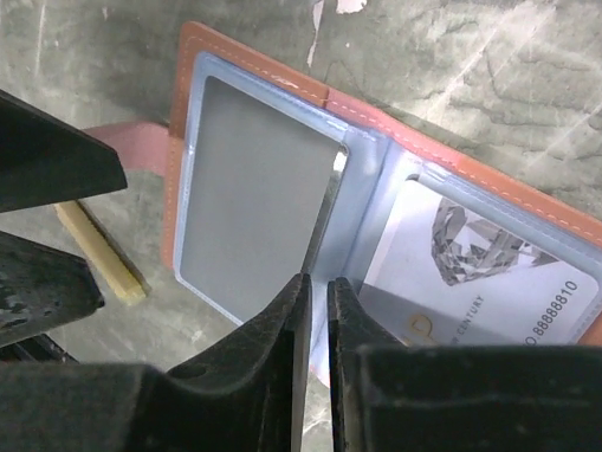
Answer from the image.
(1) Along the viewing direction, how far away is the grey card located at (258, 202) (inches)? Answer in JSON.
Solution: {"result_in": 6.1}
(2) Along the viewing direction, how far away is the point at (538, 317) (inches)? Answer in JSON.
Solution: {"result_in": 4.4}
(3) Along the viewing direction, how far away is the point at (445, 342) (inches)? Answer in JSON.
Solution: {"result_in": 5.2}
(4) Along the viewing direction, how far away is the point at (526, 71) (inches)? Answer in JSON.
Solution: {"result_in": 4.1}
(5) Along the viewing direction, how far away is the point at (473, 213) (inches)? Answer in JSON.
Solution: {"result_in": 4.6}
(6) Along the viewing direction, how far away is the point at (318, 451) (inches)? Answer in JSON.
Solution: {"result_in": 8.0}
